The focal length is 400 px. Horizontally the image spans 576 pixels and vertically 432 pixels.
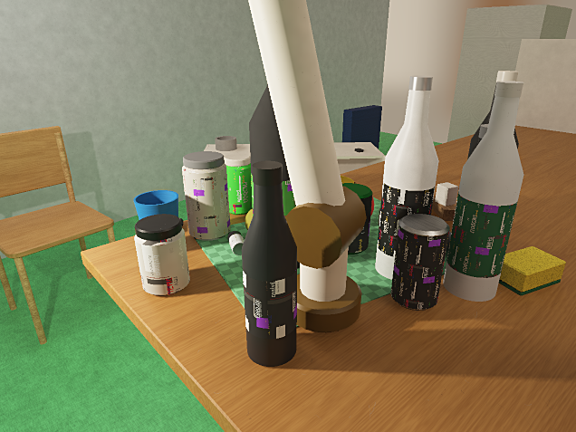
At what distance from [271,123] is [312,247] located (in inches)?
7.62

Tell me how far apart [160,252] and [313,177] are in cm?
24.9

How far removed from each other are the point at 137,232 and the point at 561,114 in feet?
5.902

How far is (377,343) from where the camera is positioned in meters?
0.503

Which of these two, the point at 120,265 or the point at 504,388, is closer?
the point at 504,388

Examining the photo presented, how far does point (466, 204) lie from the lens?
1.787 feet

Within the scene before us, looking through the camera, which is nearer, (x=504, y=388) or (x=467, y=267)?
(x=504, y=388)

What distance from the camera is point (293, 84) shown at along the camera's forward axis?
436 mm

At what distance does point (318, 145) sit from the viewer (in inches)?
17.96

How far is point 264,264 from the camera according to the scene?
0.413 meters

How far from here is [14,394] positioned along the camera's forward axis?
156.3 centimetres

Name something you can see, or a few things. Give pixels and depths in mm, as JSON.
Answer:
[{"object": "jar", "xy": [206, 195], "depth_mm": 720}, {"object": "block", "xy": [446, 194], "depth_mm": 841}, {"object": "can", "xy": [419, 261], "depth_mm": 526}, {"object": "bottle", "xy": [407, 173], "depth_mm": 562}]

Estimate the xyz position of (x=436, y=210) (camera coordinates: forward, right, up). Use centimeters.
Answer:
(87.6, 32.5, 1.2)

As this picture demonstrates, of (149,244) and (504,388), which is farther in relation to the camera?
(149,244)

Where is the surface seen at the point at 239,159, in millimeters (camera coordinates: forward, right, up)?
(827, -99, 115)

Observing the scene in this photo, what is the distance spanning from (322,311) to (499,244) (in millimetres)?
261

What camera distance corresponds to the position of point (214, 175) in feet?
2.335

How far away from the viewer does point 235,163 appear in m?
0.828
